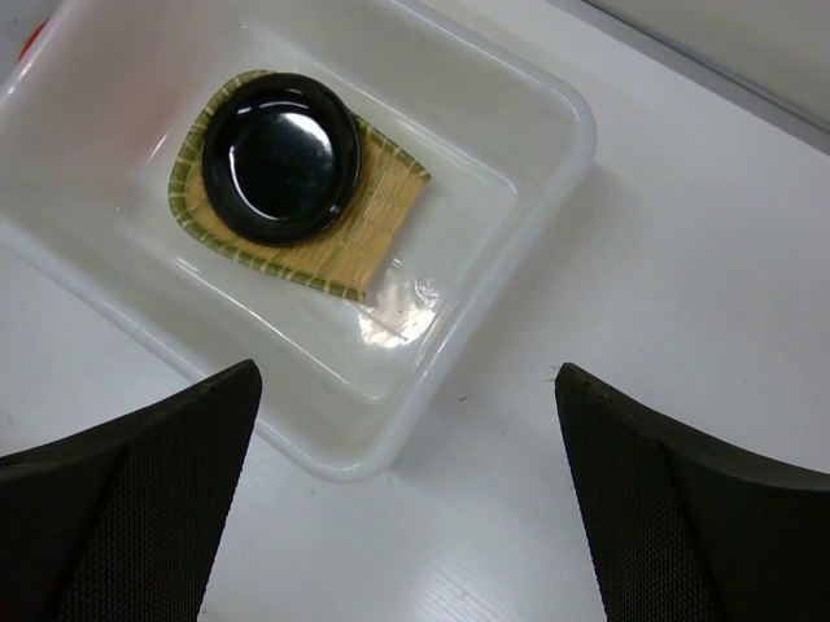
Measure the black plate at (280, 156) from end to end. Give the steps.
Real size ≈ 14.7 cm
Edge pixels: (281, 74), (281, 245)
Size in the image = 245 − 74 = 171 px
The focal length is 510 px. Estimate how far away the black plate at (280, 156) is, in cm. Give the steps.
Depth = focal length × real size ÷ size in the image = 510 × 14.7 ÷ 171 = 43.8 cm
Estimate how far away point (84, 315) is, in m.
0.488
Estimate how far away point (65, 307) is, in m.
0.490
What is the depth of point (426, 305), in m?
0.457
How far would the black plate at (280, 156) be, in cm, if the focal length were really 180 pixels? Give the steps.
Depth = focal length × real size ÷ size in the image = 180 × 14.7 ÷ 171 = 15.5 cm
